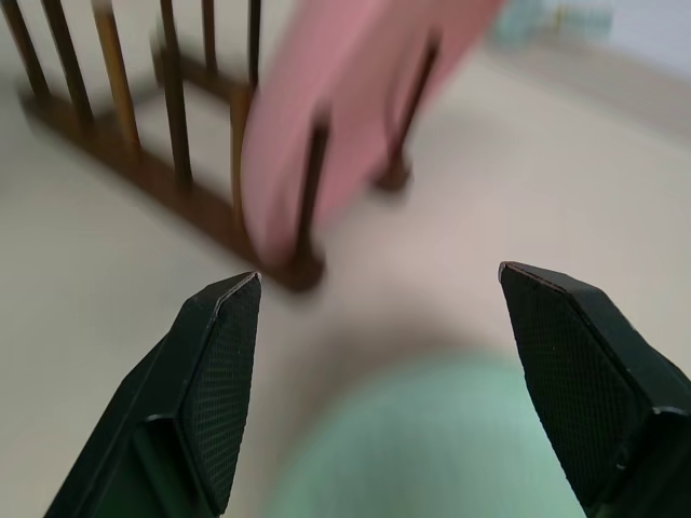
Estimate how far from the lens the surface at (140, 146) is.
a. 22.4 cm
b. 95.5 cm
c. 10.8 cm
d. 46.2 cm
a.

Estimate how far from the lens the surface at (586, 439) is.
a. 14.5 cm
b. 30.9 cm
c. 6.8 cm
c.

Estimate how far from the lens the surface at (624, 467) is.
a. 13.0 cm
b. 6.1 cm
b.

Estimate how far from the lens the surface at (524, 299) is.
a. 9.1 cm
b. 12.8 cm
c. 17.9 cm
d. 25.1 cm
a.

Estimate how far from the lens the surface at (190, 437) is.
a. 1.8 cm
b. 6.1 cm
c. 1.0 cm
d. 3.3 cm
b.

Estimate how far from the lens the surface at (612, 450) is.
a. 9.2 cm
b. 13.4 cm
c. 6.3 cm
c.

